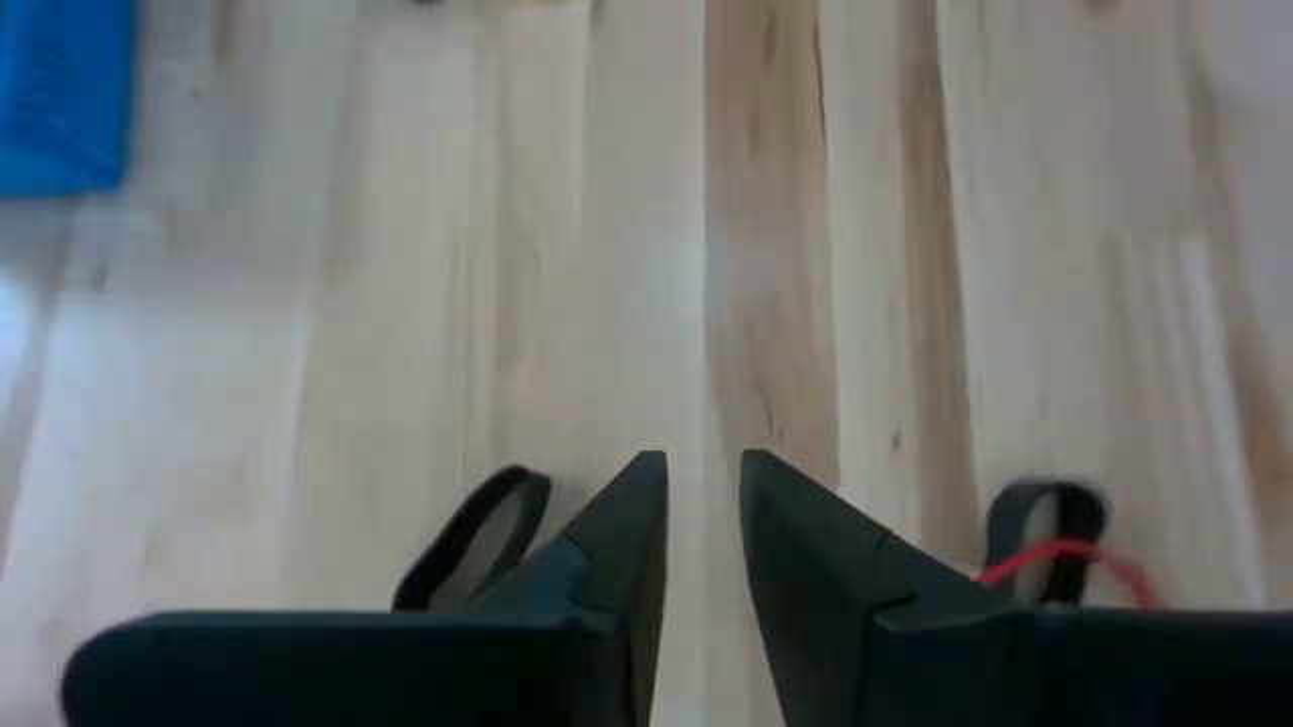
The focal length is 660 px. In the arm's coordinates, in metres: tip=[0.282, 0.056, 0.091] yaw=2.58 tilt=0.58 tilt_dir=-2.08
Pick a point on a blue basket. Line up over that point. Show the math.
Blue basket: at (65, 37)
Where the gripper would land: (696, 503)
Offset right in the picture ≈ -0.197 m
Offset up in the picture ≈ 0.143 m
Picture right, in the arm's axes = (cos(yaw), sin(yaw)) = (cos(2.58), sin(2.58)) = (-0.846, 0.533)
Picture up, in the arm's axes = (-sin(yaw), cos(yaw)) = (-0.533, -0.846)
Move = offset right · picture right + offset up · picture up = -0.197 · (-0.846, 0.533) + 0.143 · (-0.533, -0.846) = (0.090, -0.226) m
New position = tip + move = (0.282, 0.056) + (0.090, -0.226) = (0.372, -0.170) m
Length of the move = √(0.090² + (-0.226)²) = 0.243 m
Already lined up (within 0.02 m)? 0.243 ≥ 0.02, so no
